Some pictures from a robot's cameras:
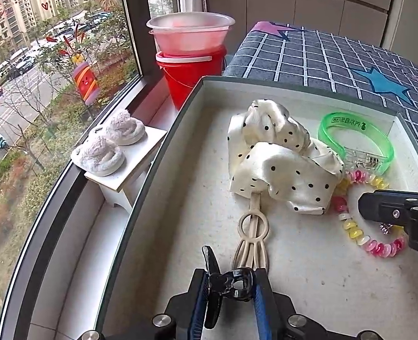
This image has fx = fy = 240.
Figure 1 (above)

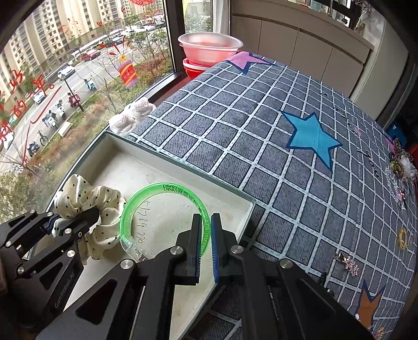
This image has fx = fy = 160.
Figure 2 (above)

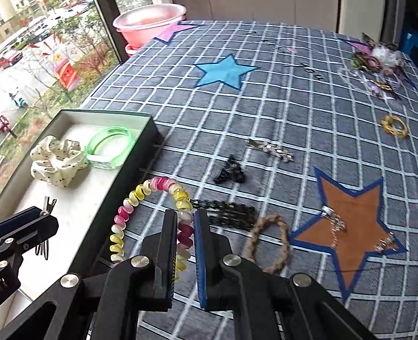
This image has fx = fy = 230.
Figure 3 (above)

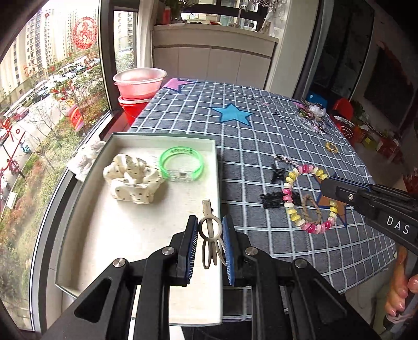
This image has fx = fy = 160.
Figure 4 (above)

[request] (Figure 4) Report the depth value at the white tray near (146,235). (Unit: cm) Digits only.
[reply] 19.9
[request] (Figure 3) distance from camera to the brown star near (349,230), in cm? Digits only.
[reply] 21.9
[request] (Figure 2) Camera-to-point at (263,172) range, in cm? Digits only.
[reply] 19.3
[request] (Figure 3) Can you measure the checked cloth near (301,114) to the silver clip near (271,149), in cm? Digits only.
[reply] 9.4
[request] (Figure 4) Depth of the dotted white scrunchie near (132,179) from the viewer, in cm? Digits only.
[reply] 20.8
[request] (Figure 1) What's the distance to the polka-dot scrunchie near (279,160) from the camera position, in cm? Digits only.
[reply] 11.9
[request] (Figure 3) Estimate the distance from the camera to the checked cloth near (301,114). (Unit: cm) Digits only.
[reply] 32.6
